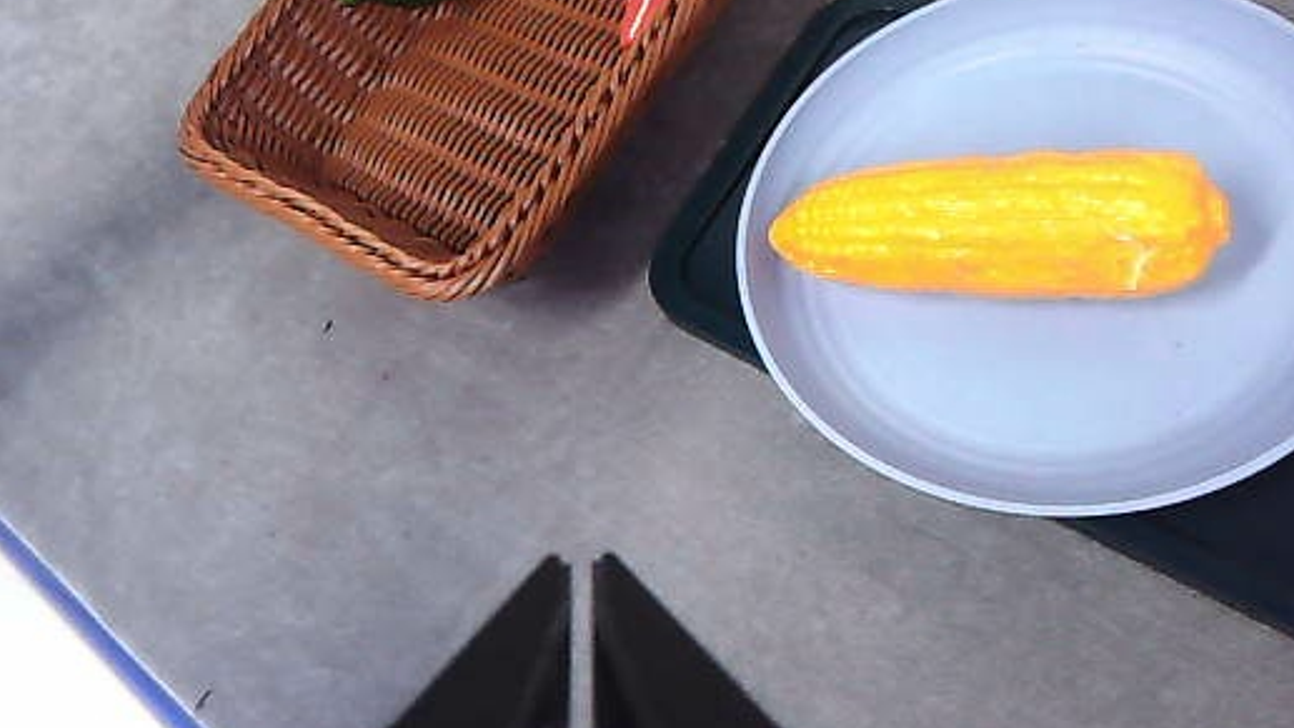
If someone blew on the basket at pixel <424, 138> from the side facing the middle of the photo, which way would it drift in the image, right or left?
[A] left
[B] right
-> [A] left
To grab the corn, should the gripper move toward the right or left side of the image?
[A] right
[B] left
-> [A] right
